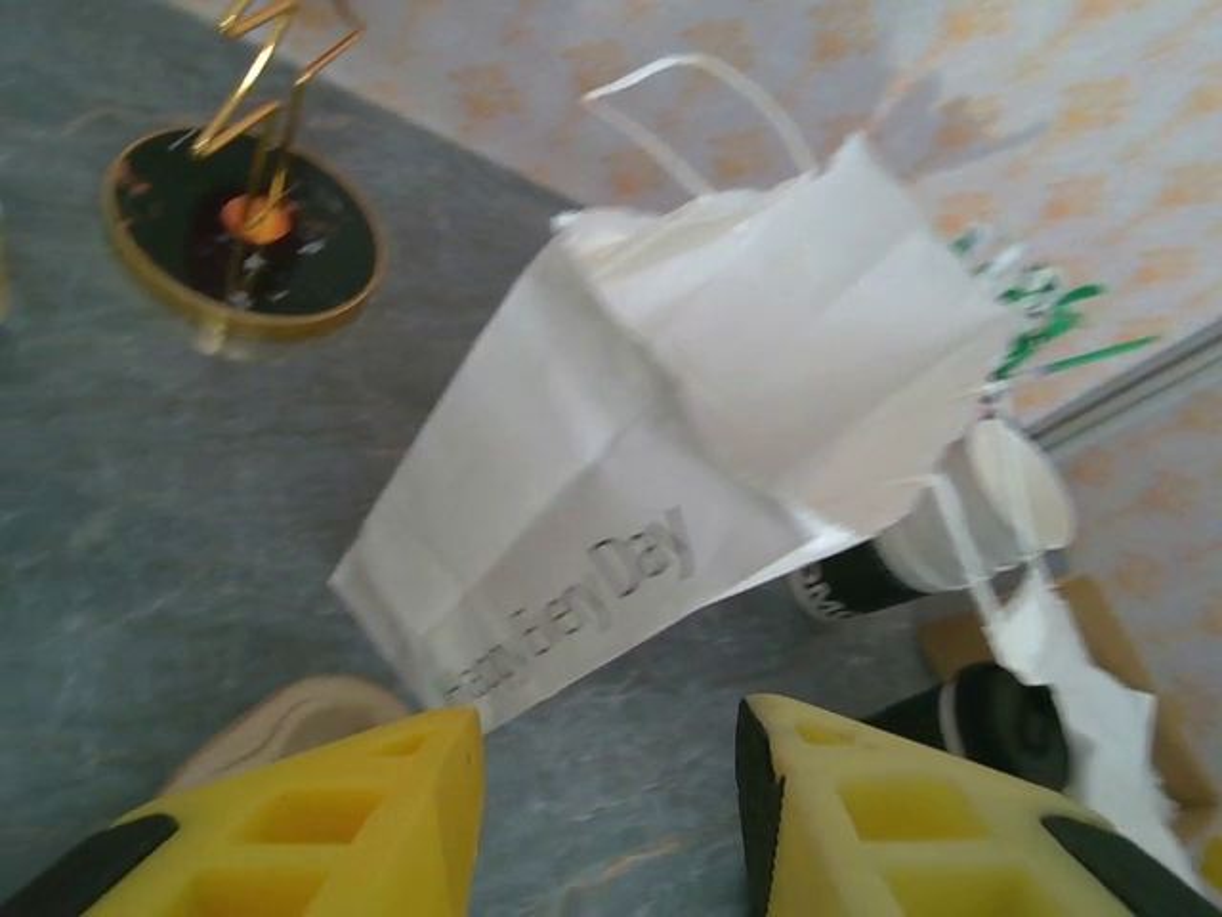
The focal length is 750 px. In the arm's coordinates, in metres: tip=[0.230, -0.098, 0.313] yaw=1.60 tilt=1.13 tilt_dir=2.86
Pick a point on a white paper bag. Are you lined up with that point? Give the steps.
White paper bag: at (642, 463)
Going straight down, the gripper lands at: (226, 891)
Offset right in the picture ≈ 0.055 m
Offset up in the picture ≈ 0.099 m
Picture right, in the arm's axes = (cos(yaw), sin(yaw)) = (cos(1.60), sin(1.60)) = (-0.029, 1.000)
Picture up, in the arm's axes = (-sin(yaw), cos(yaw)) = (-1.000, -0.029)
Move = offset right × picture right + offset up × picture up = 0.055 × (-0.029, 1.000) + 0.099 × (-1.000, -0.029) = (-0.101, 0.052) m
New position = tip + move = (0.230, -0.098) + (-0.101, 0.052) = (0.129, -0.046) m
Distance to move = √((-0.101)² + 0.052²) = 0.114 m
Lined up (within 0.02 m)? 0.114 ≥ 0.02, so no
